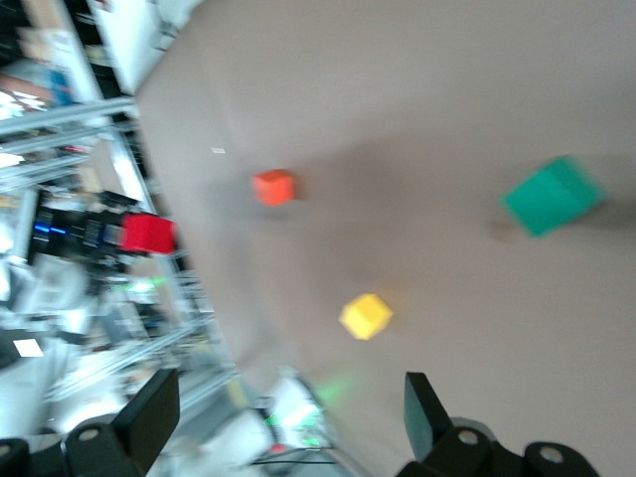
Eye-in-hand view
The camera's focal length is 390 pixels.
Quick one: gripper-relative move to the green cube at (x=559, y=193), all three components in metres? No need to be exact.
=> 0.21 to the right; 0.08 up; 0.16 forward
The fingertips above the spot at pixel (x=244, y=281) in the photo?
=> no
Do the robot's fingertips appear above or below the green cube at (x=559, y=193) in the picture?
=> below
